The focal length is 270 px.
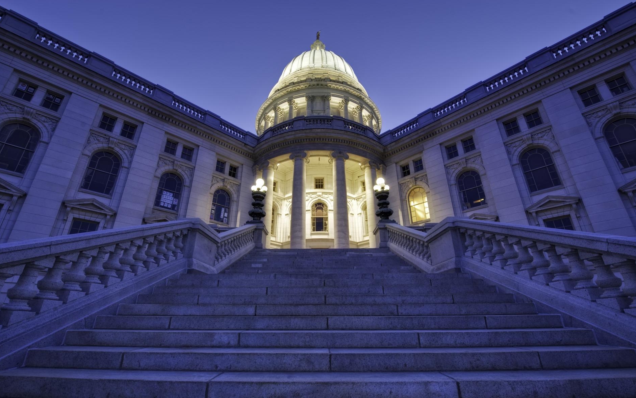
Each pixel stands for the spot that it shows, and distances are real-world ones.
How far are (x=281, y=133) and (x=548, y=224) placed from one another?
19.1m

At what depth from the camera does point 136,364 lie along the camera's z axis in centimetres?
308

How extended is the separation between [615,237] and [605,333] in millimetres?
1284

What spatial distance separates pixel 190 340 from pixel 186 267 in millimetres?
4336

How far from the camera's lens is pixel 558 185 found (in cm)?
1564

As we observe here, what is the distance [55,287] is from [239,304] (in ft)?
9.07

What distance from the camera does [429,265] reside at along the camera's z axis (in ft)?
28.0

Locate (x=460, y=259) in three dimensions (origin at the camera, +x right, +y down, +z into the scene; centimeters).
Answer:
(389, 164, 729)

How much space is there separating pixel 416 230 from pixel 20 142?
67.1 ft

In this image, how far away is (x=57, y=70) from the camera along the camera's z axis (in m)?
15.9

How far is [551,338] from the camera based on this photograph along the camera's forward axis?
3.55 metres

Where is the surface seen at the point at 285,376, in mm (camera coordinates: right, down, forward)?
(-345, 1849, 2773)

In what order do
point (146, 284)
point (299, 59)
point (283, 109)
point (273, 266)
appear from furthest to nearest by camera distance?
point (299, 59) > point (283, 109) > point (273, 266) > point (146, 284)

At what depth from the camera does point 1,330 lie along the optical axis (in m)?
3.31

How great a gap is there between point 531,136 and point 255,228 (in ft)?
59.2

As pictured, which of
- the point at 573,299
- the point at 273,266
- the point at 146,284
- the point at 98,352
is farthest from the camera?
the point at 273,266

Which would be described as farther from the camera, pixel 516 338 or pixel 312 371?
pixel 516 338

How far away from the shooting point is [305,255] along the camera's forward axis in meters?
11.3

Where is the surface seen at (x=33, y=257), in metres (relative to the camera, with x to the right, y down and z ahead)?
(-3.96, 0.81, 3.66)

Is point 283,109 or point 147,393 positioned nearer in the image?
point 147,393

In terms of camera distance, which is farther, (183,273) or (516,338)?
(183,273)

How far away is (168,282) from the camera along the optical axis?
6.45 m

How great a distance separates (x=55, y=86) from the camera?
15.8m
